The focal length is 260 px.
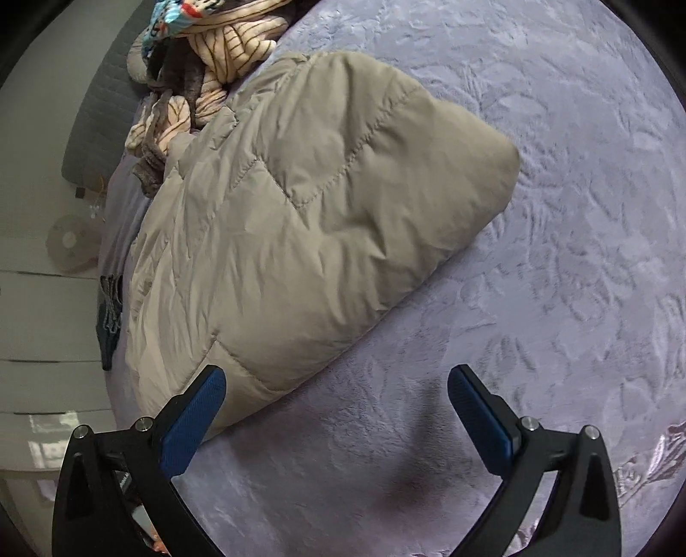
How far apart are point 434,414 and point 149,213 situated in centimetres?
33.3

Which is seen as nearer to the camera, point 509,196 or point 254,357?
point 509,196

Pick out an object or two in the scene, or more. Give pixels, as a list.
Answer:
- bed cover (578,256)
- fan (71,244)

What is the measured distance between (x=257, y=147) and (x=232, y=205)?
4.0cm

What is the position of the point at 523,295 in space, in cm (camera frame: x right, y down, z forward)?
(9.0, 0.3, 10.3)

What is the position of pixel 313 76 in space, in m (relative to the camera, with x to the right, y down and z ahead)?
(-0.015, -0.135, 0.123)

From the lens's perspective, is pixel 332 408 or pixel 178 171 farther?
pixel 178 171

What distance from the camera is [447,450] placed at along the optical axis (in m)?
0.115

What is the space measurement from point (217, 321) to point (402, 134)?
13.8cm

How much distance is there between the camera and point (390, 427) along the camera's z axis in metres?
0.135

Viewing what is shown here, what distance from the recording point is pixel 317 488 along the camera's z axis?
0.518 ft

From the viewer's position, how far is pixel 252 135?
14.2 cm

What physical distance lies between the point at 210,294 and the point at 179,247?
0.077 metres

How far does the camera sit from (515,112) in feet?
0.350

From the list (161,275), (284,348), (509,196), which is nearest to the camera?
(509,196)

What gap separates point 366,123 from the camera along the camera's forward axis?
0.341ft

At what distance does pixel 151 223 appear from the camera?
0.231 m

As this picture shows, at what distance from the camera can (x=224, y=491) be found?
22.9 centimetres
